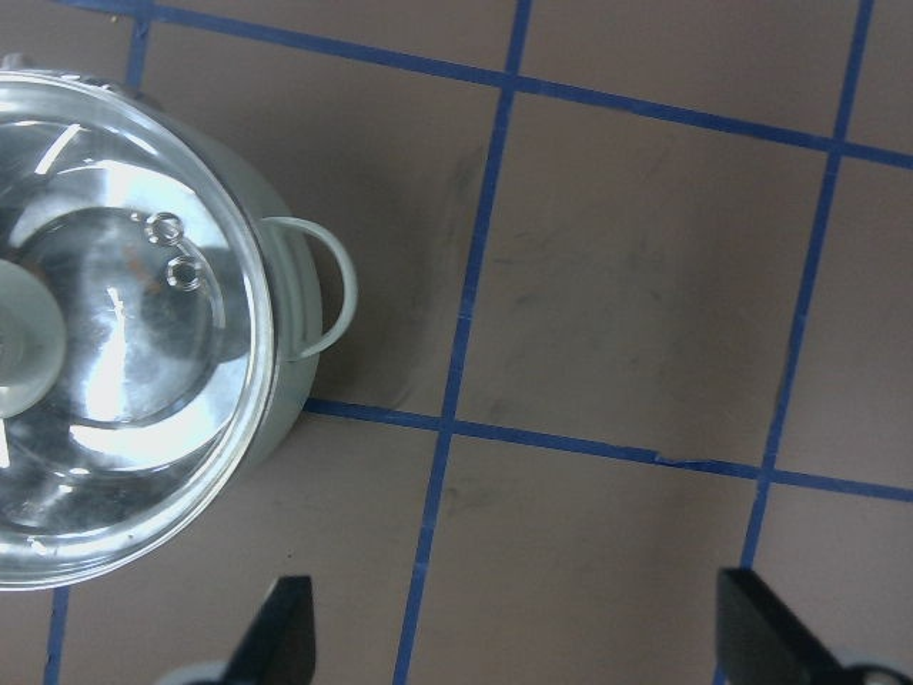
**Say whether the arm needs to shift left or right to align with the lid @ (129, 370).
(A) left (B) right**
(A)

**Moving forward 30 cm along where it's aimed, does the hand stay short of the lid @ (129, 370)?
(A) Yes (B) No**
(B)

